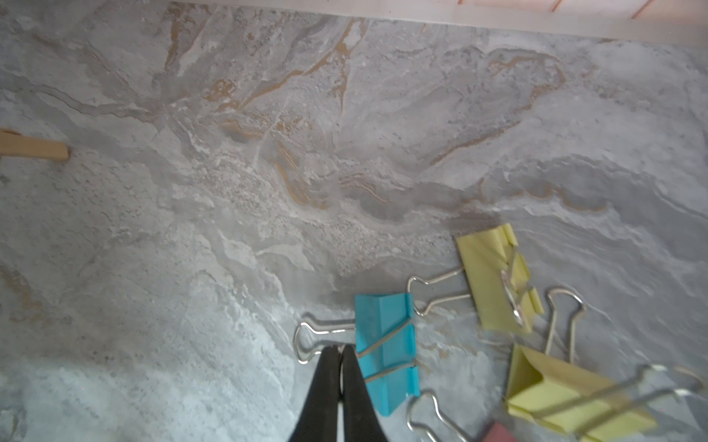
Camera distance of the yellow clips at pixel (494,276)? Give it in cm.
13.7
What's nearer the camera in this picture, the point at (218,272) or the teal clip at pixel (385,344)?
teal clip at pixel (385,344)
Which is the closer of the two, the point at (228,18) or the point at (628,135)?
point at (628,135)
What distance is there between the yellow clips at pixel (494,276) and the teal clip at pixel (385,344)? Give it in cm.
7.0
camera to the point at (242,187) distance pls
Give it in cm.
16.8
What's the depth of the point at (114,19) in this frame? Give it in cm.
20.1
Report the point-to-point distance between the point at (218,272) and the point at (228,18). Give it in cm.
18.5
